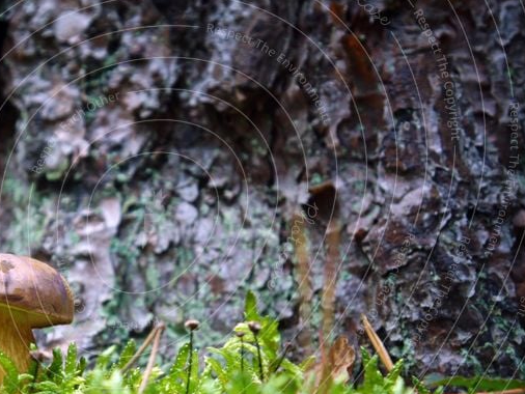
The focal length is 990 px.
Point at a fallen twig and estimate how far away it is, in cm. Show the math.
Pixel: (378, 345)
Endpoints: (362, 315), (390, 371)
Span in pixels = √((390 - 362)² + (371 - 315)²) = 63 px
Actual span ≈ 2.5 cm
Distance from the camera = focal length × actual span / span in pixels = 990 × 2.5 / 63 = 39.3 cm
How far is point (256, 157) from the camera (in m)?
0.538
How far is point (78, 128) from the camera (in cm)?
54.7
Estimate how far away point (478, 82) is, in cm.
48.2
